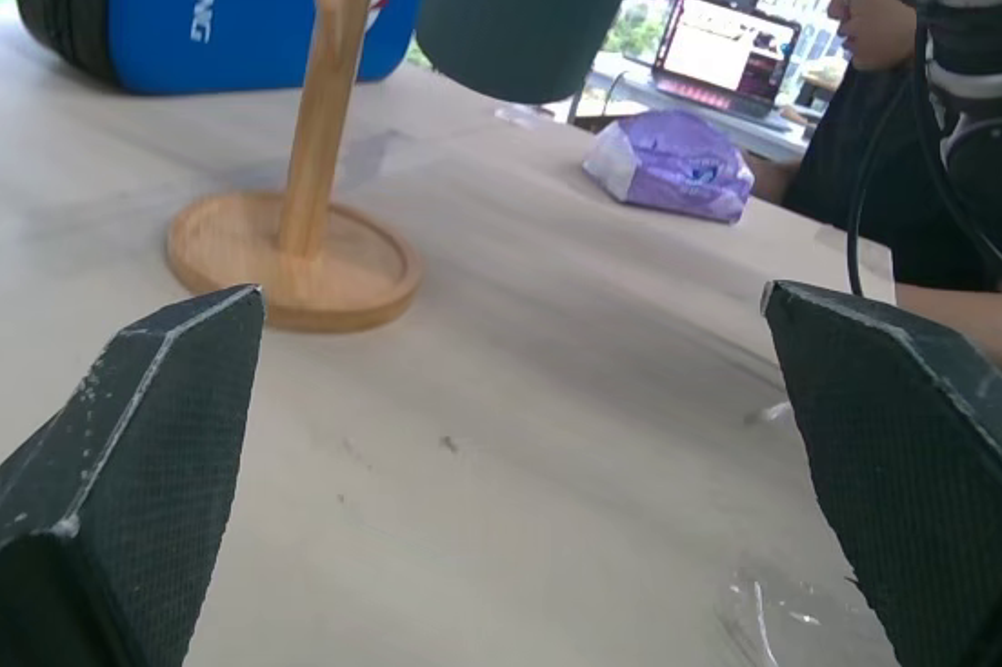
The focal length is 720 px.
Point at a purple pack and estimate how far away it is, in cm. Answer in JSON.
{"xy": [670, 166], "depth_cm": 57.4}
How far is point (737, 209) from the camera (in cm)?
59.6
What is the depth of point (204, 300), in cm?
8.8
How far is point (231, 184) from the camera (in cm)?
40.3
